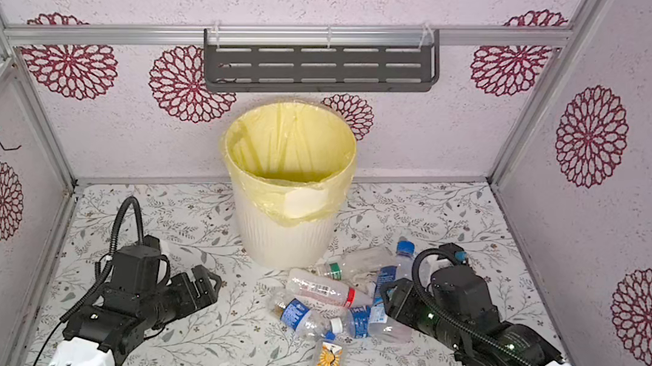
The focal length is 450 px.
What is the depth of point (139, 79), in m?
1.04
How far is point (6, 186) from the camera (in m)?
0.99
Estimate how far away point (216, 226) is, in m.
1.14
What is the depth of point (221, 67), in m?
1.02
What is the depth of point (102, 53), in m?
0.99
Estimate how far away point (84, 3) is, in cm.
90.5
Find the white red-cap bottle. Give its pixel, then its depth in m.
(324, 286), 0.960 m
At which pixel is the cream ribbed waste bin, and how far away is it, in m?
(290, 196), 0.826 m
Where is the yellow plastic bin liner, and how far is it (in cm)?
(292, 161), 107.9 cm
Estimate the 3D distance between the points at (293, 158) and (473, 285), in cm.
59.2
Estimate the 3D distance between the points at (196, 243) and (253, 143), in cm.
28.7
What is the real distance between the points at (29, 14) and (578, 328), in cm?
133.3
